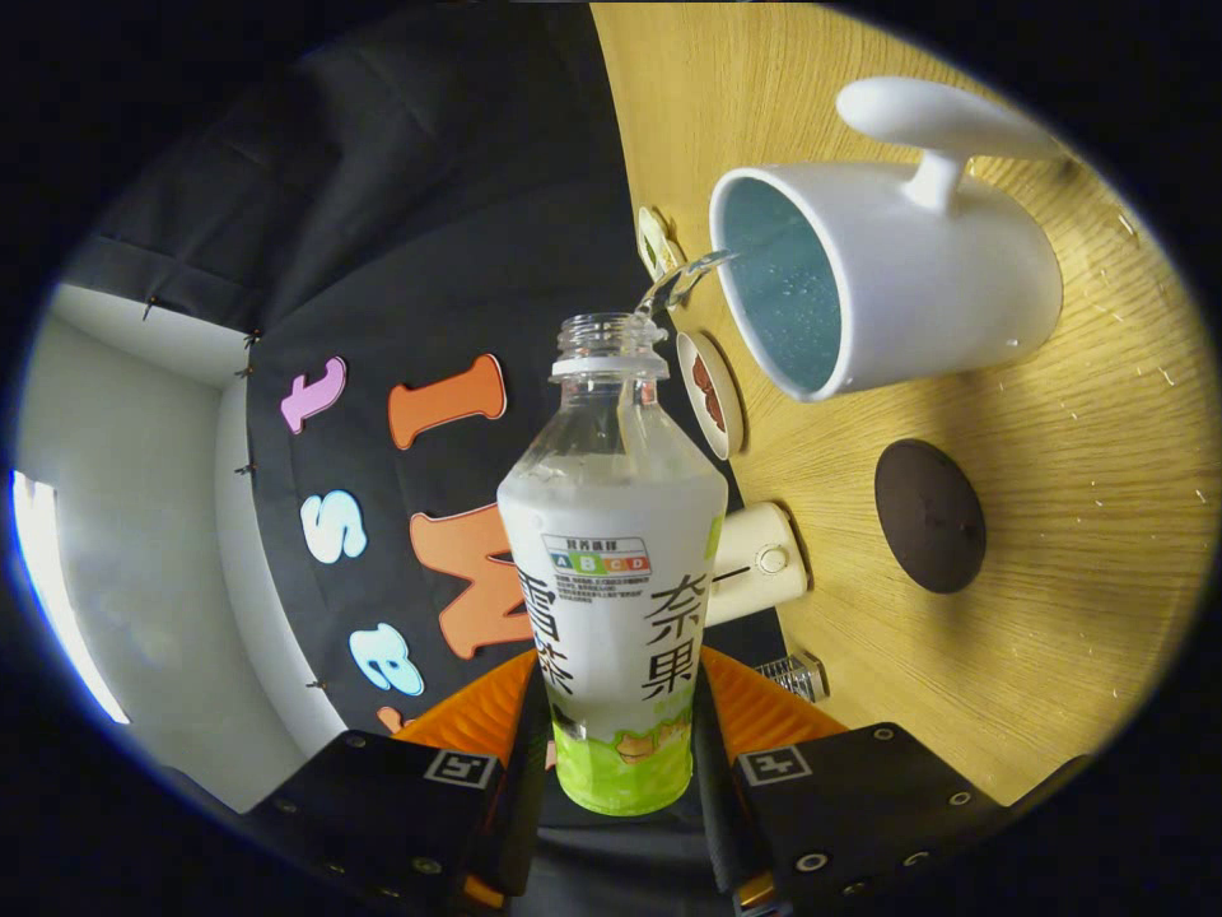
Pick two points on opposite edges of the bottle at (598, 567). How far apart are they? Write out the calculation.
Real span ≈ 4.8 cm
Edge pixels: (521, 585), (716, 542)
Apparent span = √((716 − 521)² + (585 − 542)²) = 200 px
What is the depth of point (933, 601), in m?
0.180
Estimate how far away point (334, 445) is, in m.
0.833
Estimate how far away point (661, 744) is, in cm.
10.4
